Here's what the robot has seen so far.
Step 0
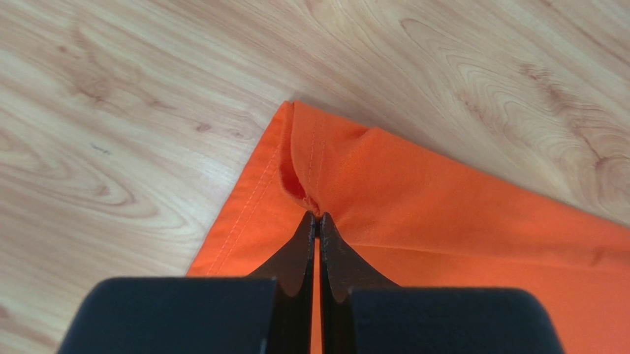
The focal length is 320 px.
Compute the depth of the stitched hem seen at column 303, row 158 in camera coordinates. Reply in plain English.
19.2 cm, roughly.
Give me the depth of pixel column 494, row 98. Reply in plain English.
Looks like 20.7 cm.
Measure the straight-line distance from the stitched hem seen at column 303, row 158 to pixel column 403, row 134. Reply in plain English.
Estimated: 6.8 cm.
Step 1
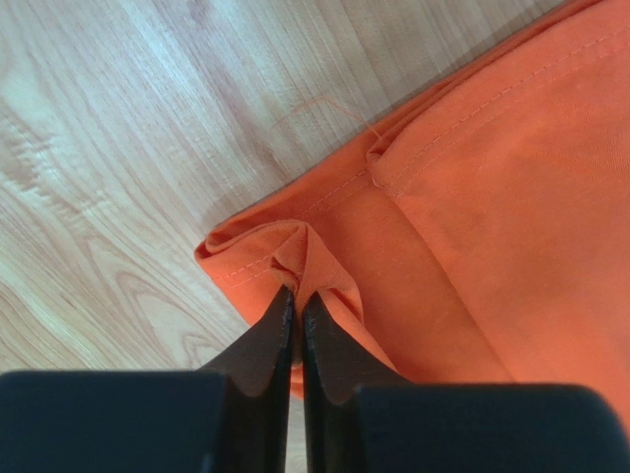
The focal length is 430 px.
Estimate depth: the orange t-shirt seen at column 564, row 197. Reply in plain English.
The orange t-shirt seen at column 564, row 197 sits about 18.3 cm away.
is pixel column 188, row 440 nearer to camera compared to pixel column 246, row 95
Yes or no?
Yes
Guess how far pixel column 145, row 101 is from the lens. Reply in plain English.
It's about 15.3 cm away.
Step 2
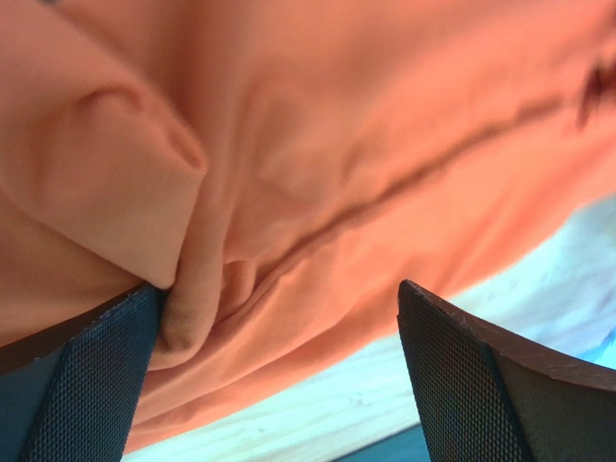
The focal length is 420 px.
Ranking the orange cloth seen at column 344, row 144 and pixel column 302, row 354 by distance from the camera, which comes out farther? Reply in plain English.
Pixel column 302, row 354 is the more distant one.
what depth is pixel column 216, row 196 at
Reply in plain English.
Roughly 13.6 cm from the viewpoint.
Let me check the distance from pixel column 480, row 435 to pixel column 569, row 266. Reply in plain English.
36.5 cm or so.
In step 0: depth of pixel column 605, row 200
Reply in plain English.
Around 22.4 cm.
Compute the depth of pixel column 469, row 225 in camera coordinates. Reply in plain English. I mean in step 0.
I'd say 21.6 cm.
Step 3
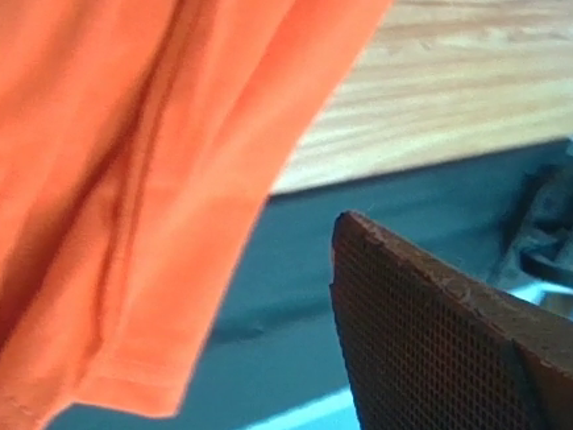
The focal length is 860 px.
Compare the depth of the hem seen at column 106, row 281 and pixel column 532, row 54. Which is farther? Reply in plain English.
Pixel column 532, row 54, it's more distant.
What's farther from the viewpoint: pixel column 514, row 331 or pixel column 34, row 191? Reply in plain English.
It would be pixel column 34, row 191.
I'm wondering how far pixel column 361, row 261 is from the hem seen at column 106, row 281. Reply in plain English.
Approximately 11.1 cm.
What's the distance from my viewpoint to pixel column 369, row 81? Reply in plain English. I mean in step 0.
Its depth is about 20.1 cm.
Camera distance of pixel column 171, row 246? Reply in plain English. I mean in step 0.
I'd say 21.4 cm.
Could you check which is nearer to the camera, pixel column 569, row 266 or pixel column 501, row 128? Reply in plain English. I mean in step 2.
Pixel column 501, row 128 is closer to the camera.
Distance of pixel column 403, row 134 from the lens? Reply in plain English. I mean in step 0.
The depth is 20.8 cm.
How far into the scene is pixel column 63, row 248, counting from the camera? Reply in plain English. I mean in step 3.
That's 23.0 cm.
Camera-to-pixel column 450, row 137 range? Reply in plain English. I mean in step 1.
About 16.0 cm.
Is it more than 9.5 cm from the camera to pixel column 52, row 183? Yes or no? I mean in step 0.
Yes
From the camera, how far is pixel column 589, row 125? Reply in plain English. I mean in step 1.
Looks like 16.8 cm.
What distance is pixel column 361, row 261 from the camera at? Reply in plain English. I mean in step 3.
14.0 cm or so.
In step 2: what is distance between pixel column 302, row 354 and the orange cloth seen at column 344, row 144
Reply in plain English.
Approximately 10.9 cm.
